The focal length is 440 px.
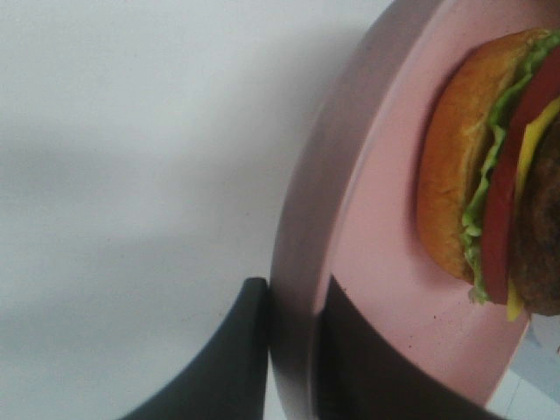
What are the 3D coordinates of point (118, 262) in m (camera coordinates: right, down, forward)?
(-0.073, 0.031, 0.198)

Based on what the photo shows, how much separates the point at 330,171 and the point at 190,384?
0.049m

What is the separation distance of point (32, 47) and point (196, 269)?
0.396 ft

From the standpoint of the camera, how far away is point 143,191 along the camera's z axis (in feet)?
0.629

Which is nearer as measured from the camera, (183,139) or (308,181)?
(308,181)

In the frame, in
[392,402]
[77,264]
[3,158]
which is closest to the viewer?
[392,402]

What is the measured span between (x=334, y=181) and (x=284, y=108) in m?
0.131

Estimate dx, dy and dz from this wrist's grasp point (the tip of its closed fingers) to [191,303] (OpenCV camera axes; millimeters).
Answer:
(-51, 18, 112)

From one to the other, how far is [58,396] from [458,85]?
21.9 cm

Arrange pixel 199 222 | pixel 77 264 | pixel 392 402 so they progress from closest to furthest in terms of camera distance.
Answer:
pixel 392 402 < pixel 77 264 < pixel 199 222

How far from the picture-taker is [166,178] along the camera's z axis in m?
0.195

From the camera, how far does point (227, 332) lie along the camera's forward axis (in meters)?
0.088

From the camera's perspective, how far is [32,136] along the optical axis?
0.529 ft

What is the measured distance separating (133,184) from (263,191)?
0.220ft

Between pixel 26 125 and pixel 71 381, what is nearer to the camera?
pixel 26 125

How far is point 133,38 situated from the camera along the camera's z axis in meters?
0.167

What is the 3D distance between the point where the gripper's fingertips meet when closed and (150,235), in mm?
109

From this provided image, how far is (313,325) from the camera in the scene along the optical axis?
9.2cm

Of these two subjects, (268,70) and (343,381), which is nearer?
(343,381)

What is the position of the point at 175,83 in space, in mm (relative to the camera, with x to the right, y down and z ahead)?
(-43, -46, 182)

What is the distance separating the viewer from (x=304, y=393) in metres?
0.098

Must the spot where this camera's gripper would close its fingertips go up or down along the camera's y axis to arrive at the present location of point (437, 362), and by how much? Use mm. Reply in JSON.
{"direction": "down", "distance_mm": 33}

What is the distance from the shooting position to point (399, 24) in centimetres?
9.9

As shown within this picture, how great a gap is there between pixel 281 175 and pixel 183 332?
0.320 feet

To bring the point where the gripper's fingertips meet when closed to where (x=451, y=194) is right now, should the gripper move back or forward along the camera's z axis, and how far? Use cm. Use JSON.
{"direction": "forward", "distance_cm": 4.1}

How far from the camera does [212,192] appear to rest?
8.27 inches

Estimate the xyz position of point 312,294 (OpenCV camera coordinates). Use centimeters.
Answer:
(0.7, 2.1, 9.1)
